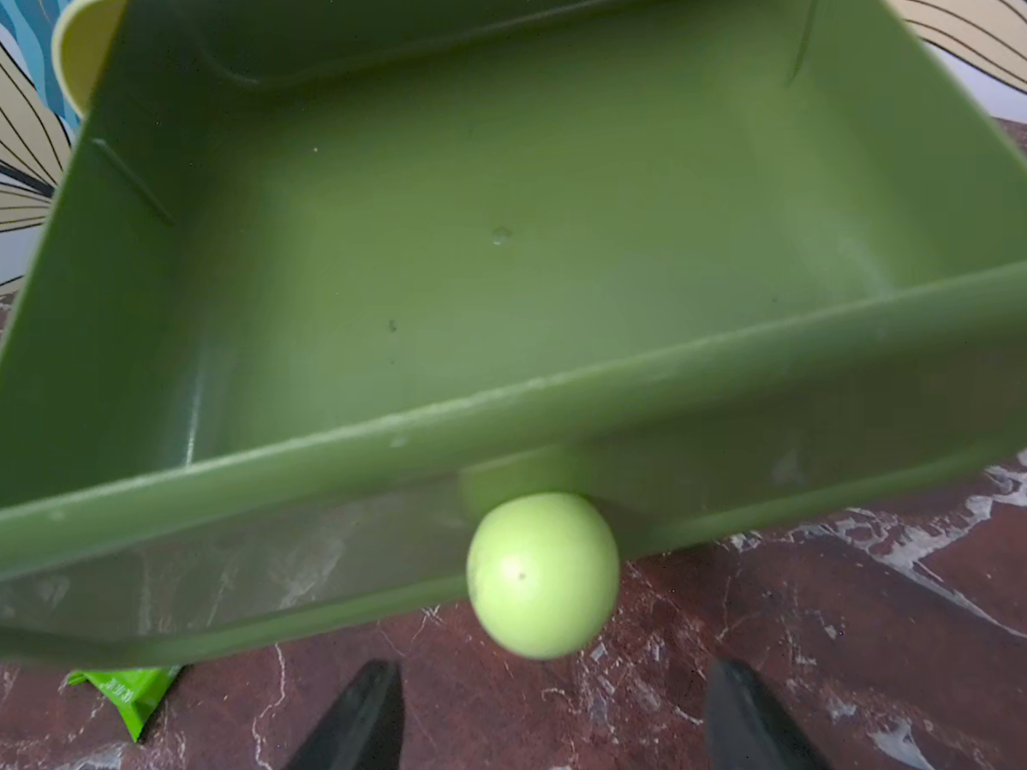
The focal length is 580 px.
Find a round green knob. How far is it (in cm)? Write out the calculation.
Pixel: (567, 565)
Endpoints: (467, 576), (618, 576)
Size in pixels = 618 - 467 = 151 px
Real size ≈ 2.3 cm
Depth = focal length * real size / size in pixels = 580 * 2.3 / 151 = 8.8 cm
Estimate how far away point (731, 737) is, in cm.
8.4
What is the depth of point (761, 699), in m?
0.081
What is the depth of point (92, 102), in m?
0.147
